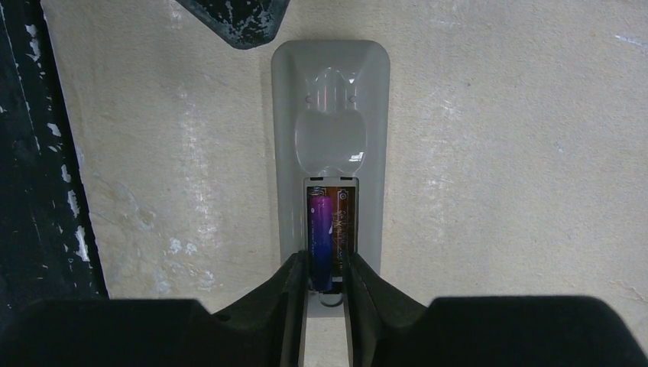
The forward distance from the fingertips along the tool axis to the purple battery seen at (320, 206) is 1 centimeter.
